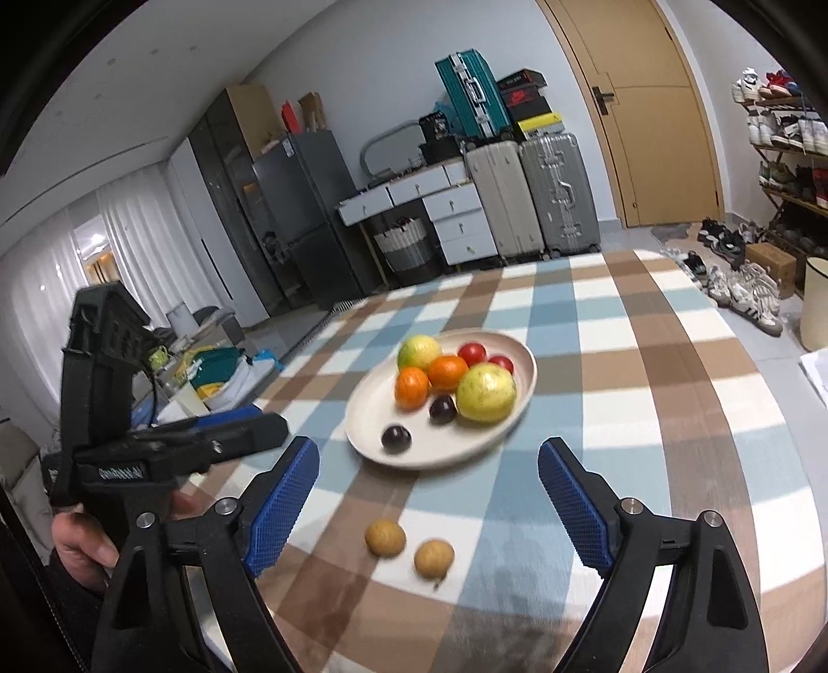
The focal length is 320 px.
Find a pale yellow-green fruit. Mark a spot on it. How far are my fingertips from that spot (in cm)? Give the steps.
Where the fingertips would meet: pixel (432, 446), depth ≈ 12.9 cm
Pale yellow-green fruit: pixel (487, 391), depth ≈ 24.8 cm
Ahead = object depth - fingertip depth = 24.8 - 12.9 = 11.9 cm
Right of the fingertips ≈ 4.4 cm
Down from the fingertips ≈ -1.1 cm
Total distance = √(ahead² + right² + down²) = √(11.9² + 4.4² + (-1.1)²) = 12.7 cm
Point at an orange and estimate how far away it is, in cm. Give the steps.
Pixel: (446, 370)
Edge pixels: (435, 388), (456, 355)
Size in the image = √((456 - 435)² + (388 - 355)²) = 39 px
True size ≈ 3.9 cm
Distance = focal length · true size / size in the image = 320 · 3.9 / 39 = 32.0 cm
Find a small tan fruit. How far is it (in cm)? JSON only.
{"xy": [383, 536], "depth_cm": 18.8}
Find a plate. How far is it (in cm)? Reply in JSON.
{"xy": [372, 410], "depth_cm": 34.3}
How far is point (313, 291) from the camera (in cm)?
253.6
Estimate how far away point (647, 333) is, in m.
0.290
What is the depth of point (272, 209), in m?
2.133
